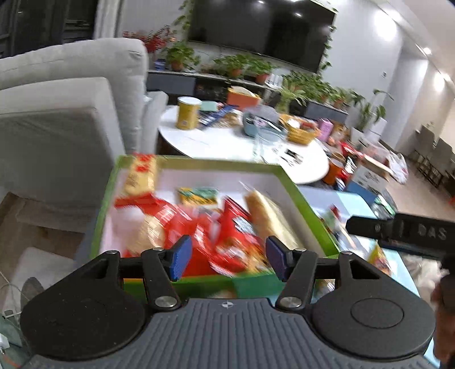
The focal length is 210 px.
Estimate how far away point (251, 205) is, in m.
0.29
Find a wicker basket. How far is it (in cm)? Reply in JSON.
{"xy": [301, 133], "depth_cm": 87.0}
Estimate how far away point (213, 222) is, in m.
0.25
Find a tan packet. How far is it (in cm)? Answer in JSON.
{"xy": [264, 216], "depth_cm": 26.9}
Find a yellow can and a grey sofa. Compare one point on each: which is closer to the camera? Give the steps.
Yellow can: pixel (188, 113), depth: about 73.8 cm
Grey sofa: pixel (71, 99), depth: about 23.1 cm
Compare the depths: 23.1 < 73.8
Closer to the camera: grey sofa
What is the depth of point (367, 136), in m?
2.54
